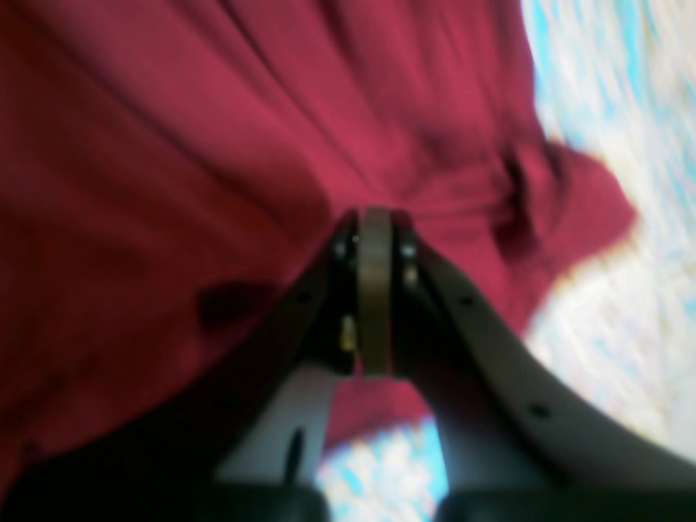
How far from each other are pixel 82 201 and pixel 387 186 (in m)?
0.108

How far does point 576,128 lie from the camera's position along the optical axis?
20.6 centimetres

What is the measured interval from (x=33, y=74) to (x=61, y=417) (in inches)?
4.13

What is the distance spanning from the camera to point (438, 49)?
0.172 metres

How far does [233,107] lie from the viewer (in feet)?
0.474

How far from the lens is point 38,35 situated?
121 millimetres

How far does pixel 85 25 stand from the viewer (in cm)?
12.5

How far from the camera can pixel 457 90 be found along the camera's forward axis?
177 millimetres

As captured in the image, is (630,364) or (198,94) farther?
(630,364)

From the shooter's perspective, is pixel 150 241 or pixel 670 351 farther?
pixel 670 351

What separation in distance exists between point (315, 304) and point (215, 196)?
0.270ft

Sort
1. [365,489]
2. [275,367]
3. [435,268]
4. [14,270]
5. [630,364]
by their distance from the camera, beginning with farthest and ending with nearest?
1. [630,364]
2. [365,489]
3. [14,270]
4. [435,268]
5. [275,367]

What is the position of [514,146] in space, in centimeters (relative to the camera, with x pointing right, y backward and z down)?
(8.2, -18.9, -5.6)

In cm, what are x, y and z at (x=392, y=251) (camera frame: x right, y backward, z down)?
(1.1, -9.6, -0.2)

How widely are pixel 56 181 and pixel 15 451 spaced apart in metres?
0.085

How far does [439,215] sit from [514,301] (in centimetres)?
6.7

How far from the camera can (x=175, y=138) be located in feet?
0.452

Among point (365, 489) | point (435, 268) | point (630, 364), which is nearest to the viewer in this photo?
point (435, 268)

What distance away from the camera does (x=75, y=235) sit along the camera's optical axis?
131 millimetres

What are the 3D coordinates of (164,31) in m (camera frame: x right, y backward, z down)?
(-0.059, -0.133, -0.074)

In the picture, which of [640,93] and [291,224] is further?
[640,93]

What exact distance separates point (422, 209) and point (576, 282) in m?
0.112

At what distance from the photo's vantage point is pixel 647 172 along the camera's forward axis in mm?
233
